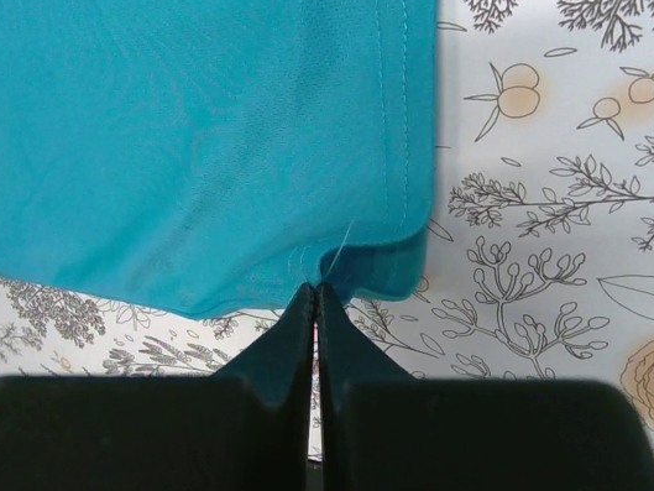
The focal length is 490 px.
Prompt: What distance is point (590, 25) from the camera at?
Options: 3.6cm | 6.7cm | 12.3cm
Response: 12.3cm

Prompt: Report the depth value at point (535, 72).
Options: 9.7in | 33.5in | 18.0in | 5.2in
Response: 5.2in

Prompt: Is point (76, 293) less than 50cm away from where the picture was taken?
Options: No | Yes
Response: Yes

